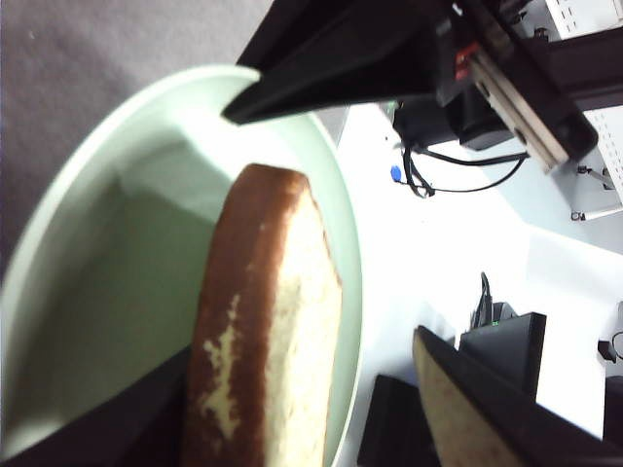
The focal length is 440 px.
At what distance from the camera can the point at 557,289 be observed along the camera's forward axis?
71.2 centimetres

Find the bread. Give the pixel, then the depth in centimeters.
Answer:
(264,322), 8.1 centimeters

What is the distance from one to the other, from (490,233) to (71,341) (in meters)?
0.598

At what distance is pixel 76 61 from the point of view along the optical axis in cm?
24.9

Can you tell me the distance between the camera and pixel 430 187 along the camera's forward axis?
50.3 centimetres

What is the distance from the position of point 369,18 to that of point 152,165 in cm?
7.9

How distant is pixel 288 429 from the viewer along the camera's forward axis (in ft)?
0.297

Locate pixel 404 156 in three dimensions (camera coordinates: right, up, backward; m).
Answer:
(0.091, 0.083, -0.472)

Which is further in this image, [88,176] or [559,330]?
[559,330]

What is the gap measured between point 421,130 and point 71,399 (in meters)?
0.405

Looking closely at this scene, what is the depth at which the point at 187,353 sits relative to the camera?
0.344 ft

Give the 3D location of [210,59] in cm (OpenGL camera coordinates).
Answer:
(-7.6, 12.3, -31.3)

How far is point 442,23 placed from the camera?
0.396 ft

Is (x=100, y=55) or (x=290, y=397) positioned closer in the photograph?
(x=290, y=397)

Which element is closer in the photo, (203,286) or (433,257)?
(203,286)

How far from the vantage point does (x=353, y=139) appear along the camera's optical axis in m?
0.423

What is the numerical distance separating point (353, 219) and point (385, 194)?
26.9 cm

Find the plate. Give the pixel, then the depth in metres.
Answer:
(118, 282), 0.140 metres

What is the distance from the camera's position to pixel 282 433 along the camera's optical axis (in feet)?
0.288
